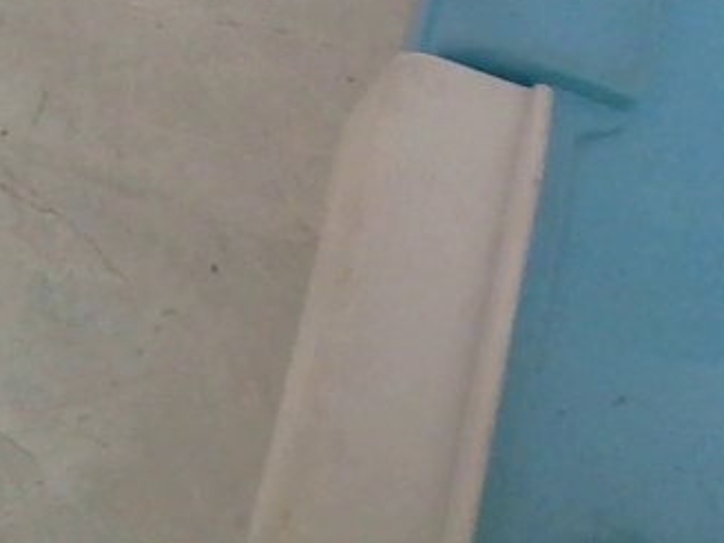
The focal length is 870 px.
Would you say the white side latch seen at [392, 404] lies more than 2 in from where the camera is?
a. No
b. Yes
b.
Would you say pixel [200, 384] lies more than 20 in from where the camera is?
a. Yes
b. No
b.
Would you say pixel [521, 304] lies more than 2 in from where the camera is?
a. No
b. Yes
b.
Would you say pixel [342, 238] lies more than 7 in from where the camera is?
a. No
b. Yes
a.
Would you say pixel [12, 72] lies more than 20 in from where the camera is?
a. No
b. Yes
a.
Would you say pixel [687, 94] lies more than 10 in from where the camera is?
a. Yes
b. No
b.
